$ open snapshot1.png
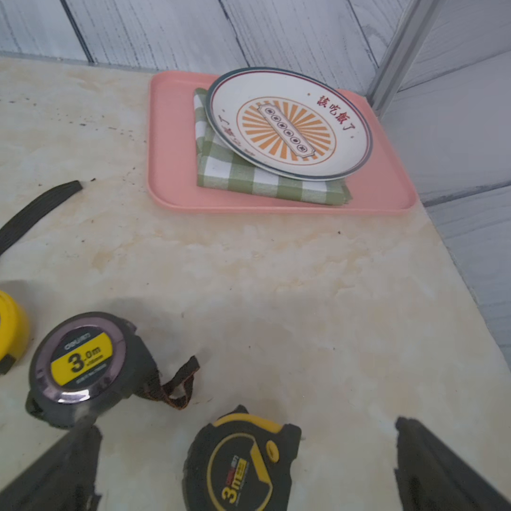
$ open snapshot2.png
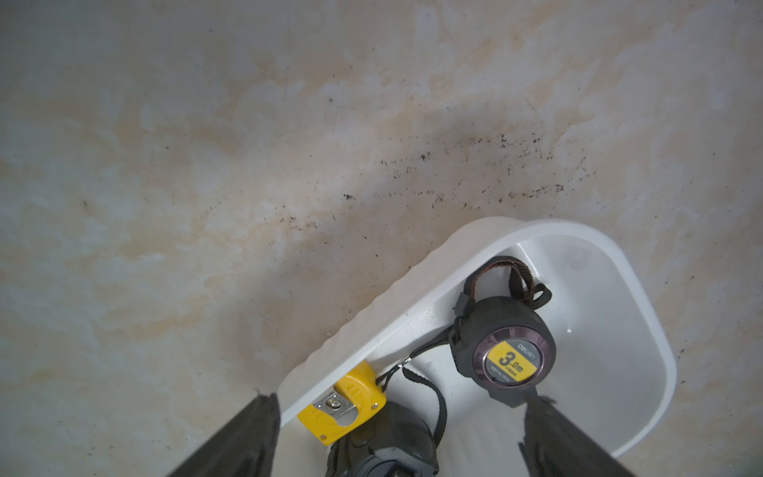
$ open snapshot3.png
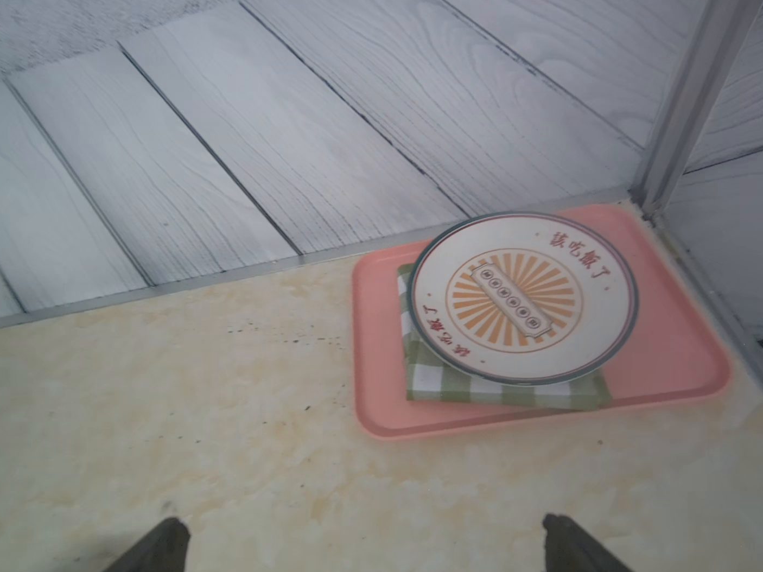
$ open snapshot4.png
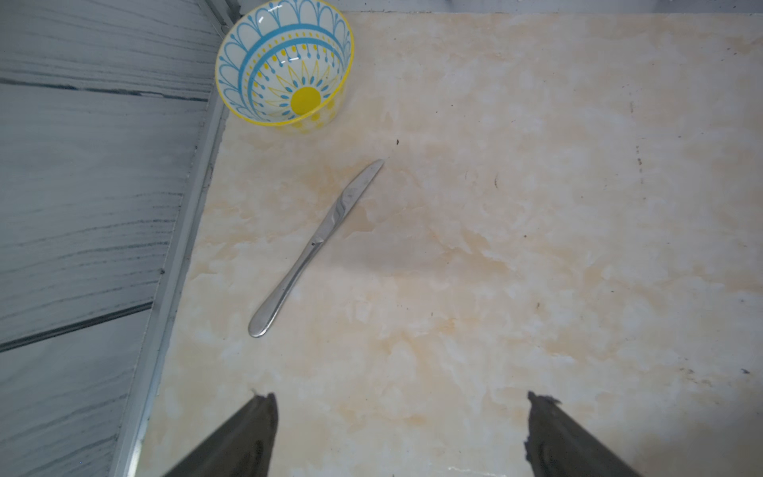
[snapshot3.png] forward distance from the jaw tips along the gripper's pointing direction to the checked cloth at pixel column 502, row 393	17.4 cm
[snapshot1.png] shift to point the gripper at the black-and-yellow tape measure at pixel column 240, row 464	left: 0.6 cm, down: 9.1 cm
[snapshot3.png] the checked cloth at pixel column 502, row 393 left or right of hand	right
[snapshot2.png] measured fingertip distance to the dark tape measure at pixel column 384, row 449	11.8 cm
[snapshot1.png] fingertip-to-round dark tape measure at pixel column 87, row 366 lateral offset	left: 9.4 cm
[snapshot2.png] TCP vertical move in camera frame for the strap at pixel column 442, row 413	down
